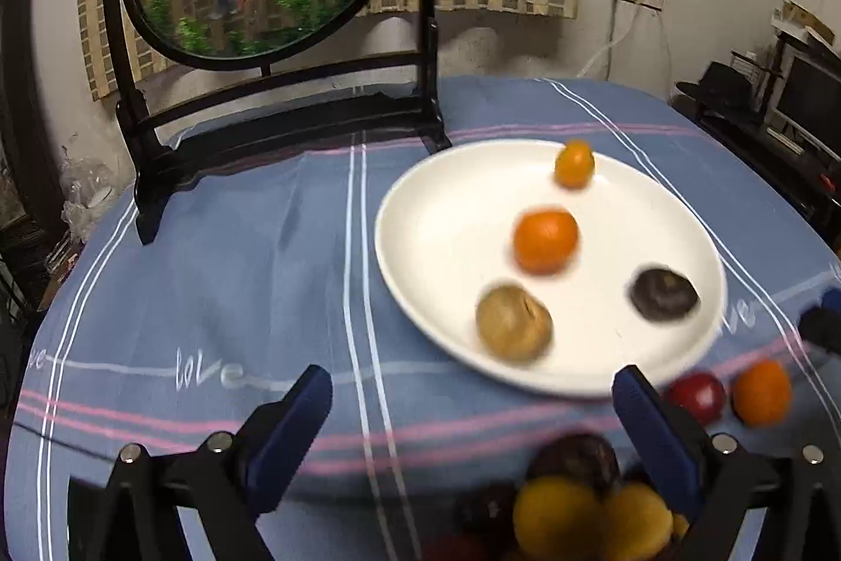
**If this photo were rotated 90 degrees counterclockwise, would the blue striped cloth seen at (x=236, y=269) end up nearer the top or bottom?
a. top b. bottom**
b

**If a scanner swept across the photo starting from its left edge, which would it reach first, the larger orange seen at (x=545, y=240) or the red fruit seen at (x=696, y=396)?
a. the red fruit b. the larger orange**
b

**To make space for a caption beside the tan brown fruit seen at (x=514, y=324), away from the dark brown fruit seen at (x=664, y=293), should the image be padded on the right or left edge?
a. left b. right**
a

